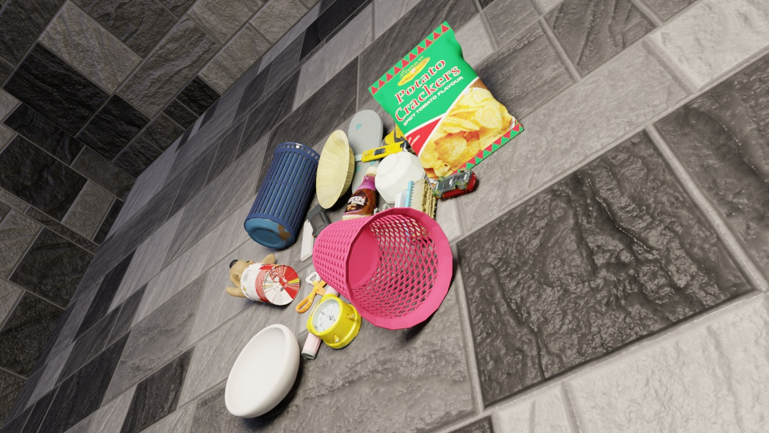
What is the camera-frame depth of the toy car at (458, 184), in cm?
99.0
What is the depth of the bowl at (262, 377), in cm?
101.7
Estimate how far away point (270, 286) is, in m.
1.172
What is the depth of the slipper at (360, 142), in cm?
130.5
